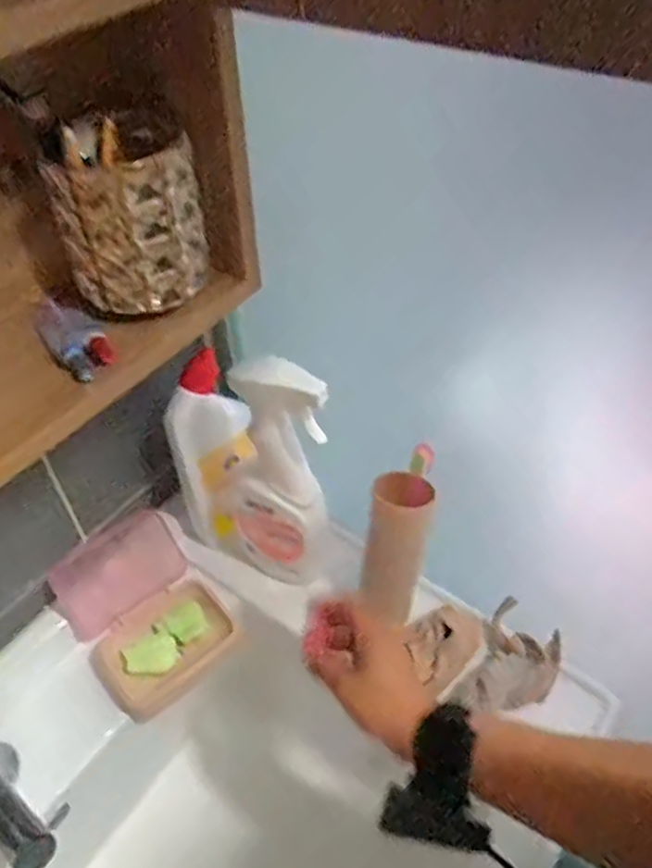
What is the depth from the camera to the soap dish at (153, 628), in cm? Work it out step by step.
Edges: (89, 538), (192, 686)
True span across the line of sight ≈ 17.7 cm
Apparent span = √((192 − 89)² + (686 − 538)²) = 180 px
Focal length ≈ 700 px
Distance = focal length × true span ÷ apparent span = 700 × 17.7 ÷ 180 = 68.8 cm
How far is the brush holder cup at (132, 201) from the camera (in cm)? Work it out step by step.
Edges: (122, 111), (122, 317)
True span across the line of sight ≈ 13.7 cm
Apparent span = 317 − 111 = 206 px
Distance = focal length × true span ÷ apparent span = 700 × 13.7 ÷ 206 = 46.6 cm
